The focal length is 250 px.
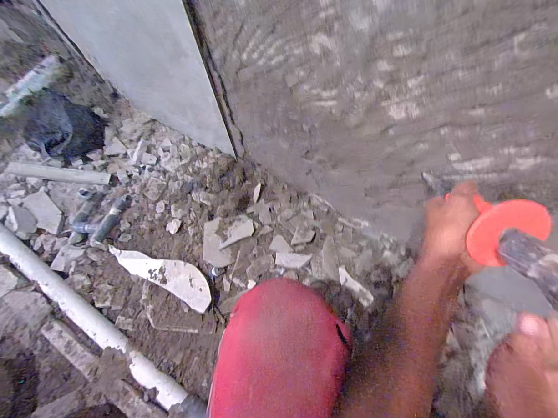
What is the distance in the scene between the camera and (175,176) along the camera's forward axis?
0.81 m

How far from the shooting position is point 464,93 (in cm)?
29.1

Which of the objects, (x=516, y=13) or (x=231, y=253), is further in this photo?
(x=231, y=253)

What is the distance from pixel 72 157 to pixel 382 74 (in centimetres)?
100.6

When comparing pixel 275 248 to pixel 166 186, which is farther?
pixel 166 186

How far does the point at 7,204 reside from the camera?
0.86m

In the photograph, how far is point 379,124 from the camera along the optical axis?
0.40 metres

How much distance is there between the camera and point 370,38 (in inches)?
11.76

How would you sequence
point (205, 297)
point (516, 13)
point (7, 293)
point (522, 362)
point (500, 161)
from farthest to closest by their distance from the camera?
point (7, 293)
point (205, 297)
point (500, 161)
point (522, 362)
point (516, 13)

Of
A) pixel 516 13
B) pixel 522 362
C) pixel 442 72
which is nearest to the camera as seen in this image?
pixel 516 13

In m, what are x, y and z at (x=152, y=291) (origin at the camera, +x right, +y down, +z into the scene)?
(-0.326, 0.215, 0.655)

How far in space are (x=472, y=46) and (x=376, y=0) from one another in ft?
0.35

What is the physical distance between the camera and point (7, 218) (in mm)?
810

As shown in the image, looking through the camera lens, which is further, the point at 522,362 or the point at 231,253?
the point at 231,253

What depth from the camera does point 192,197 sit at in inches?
28.37

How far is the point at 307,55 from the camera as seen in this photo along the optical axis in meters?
0.37

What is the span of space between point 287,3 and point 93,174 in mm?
794

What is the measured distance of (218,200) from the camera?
2.258 feet

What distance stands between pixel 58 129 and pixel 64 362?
729 mm

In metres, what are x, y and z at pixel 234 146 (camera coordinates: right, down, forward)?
(-0.129, -0.181, 0.728)

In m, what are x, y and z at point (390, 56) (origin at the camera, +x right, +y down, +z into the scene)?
(0.134, -0.183, 0.303)

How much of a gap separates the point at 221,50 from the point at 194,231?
44.2 centimetres

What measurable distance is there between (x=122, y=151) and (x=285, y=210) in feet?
2.04
